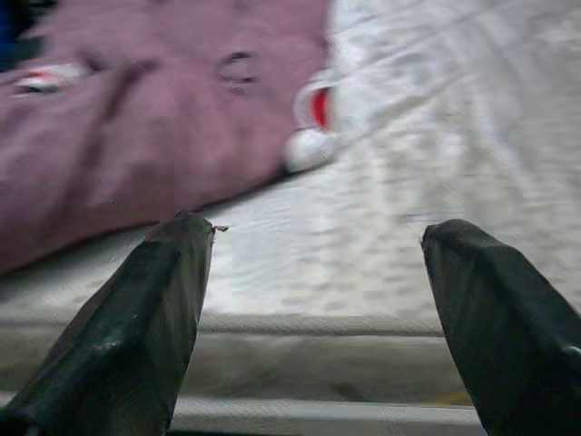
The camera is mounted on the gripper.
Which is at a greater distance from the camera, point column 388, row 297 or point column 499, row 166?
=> Point column 499, row 166
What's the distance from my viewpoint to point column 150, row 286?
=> Approx. 0.064m
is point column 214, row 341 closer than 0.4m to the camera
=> Yes
